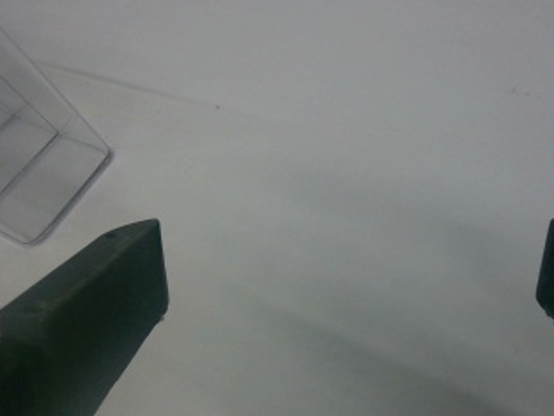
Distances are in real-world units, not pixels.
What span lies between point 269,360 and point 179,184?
0.092 meters

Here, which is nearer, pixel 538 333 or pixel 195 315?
pixel 538 333

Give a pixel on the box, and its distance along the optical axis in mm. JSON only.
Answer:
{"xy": [11, 165], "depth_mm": 218}

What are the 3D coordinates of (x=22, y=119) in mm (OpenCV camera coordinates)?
(-148, -52, 240)

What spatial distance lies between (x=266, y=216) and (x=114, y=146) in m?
0.099

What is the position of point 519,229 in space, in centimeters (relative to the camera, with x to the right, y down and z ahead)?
(9.0, 0.8, 13.4)

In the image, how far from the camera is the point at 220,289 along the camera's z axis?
0.152 metres

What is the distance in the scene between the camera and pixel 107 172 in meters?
0.200

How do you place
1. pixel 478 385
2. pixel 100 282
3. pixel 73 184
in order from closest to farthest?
pixel 100 282 < pixel 478 385 < pixel 73 184

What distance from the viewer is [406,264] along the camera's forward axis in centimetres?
13.8

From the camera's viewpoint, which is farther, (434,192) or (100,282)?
(434,192)

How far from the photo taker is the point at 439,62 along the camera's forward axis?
18.6cm

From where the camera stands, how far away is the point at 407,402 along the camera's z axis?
0.380 feet

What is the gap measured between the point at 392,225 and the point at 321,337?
0.165 ft

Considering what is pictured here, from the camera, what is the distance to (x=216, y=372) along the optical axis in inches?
5.35

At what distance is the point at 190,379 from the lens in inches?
5.39

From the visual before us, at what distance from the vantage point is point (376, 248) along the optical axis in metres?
0.144

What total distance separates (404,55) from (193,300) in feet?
0.514
